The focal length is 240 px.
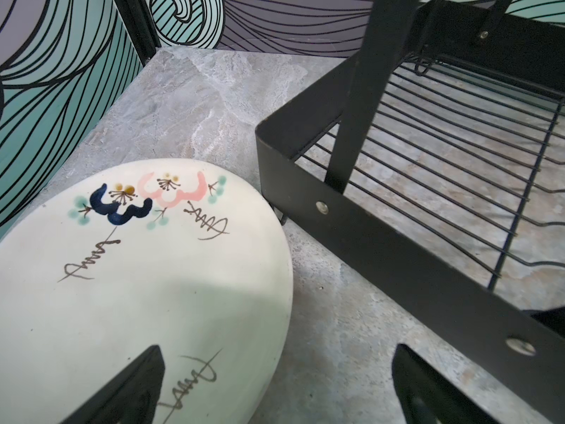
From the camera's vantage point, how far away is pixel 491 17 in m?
0.239

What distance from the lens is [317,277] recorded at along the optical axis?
6.60 inches

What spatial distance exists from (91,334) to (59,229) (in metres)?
0.082

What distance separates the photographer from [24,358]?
0.128 m

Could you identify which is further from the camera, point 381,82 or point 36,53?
point 36,53

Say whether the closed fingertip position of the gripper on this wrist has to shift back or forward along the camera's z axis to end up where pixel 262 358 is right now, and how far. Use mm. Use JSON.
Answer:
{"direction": "forward", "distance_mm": 32}

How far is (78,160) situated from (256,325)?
235 mm

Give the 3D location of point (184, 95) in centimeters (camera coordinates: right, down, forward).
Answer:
(-12.0, -13.2, 28.9)

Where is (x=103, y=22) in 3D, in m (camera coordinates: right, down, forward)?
(-0.236, -0.234, 0.313)

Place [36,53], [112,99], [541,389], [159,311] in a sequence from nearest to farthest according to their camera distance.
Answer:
[541,389] → [159,311] → [36,53] → [112,99]

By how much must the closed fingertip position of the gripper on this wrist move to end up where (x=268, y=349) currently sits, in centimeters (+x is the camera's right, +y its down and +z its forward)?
(-0.5, 1.6, 3.3)

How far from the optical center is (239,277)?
15.7 cm

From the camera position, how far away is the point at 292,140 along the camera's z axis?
0.586ft

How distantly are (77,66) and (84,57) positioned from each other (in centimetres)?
1.7

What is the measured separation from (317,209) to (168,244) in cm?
11.3

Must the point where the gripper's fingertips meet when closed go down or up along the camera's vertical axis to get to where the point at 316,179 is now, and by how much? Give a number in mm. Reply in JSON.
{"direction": "up", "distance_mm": 68}

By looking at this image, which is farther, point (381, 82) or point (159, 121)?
point (159, 121)

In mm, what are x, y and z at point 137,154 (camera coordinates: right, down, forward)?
(-145, -53, 235)

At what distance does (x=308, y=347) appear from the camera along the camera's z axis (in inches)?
5.67

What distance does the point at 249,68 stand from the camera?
322 millimetres

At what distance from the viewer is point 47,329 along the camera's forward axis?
139 millimetres

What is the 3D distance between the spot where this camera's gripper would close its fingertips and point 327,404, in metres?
0.065

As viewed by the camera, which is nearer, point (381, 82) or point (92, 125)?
point (381, 82)

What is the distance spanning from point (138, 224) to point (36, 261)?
6.7 cm

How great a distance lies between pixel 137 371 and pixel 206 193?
13.3 cm

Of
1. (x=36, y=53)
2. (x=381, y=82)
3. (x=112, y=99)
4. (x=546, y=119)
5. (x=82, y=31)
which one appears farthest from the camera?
(x=112, y=99)

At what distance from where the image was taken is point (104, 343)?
0.139 metres
